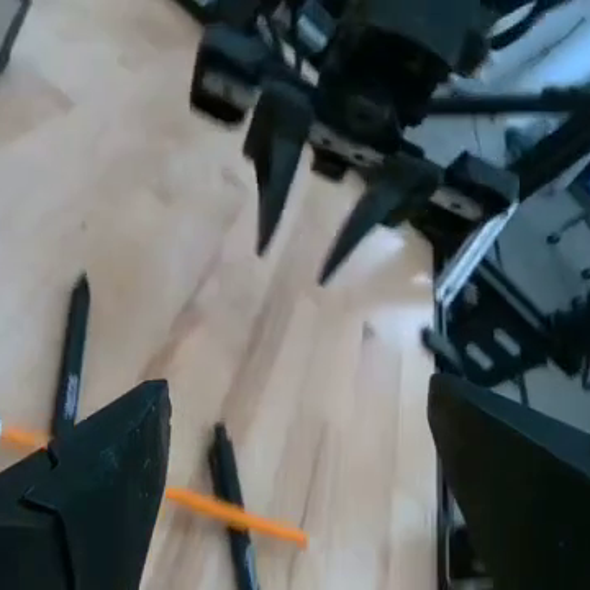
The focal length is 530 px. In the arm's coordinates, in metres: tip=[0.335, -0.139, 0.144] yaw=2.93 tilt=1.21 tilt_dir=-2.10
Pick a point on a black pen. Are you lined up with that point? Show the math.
Black pen: pixel (220, 456)
Spot straight below the gripper: (17, 562)
Error right in the image ~ 0.083 m
Error up in the image ~ 0.065 m
Image right, in the arm's axes = (cos(yaw), sin(yaw)) = (cos(2.93), sin(2.93)) = (-0.978, 0.210)
Image up, in the arm's axes = (-sin(yaw), cos(yaw)) = (-0.210, -0.978)
Move = error right * image right + error up * image up = 0.083 * (-0.978, 0.210) + 0.065 * (-0.210, -0.978) = (-0.095, -0.046) m
Target = tip + move = (0.335, -0.139) + (-0.095, -0.046) = (0.240, -0.185) m
Distance to move = sqrt((-0.095)**2 + (-0.046)**2) = 0.106 m
Lined up (within 0.02 m)? 0.106 >= 0.02, so no
